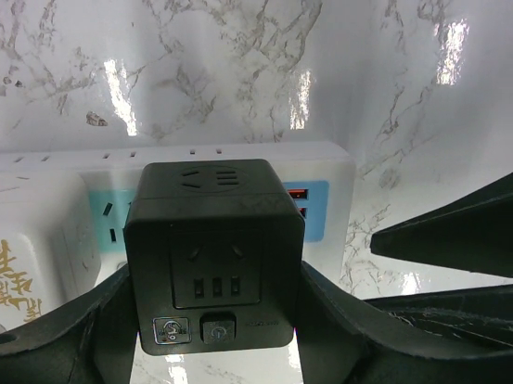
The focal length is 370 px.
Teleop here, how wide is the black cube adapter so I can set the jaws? 5.8 cm.
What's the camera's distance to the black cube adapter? 11.6 cm.
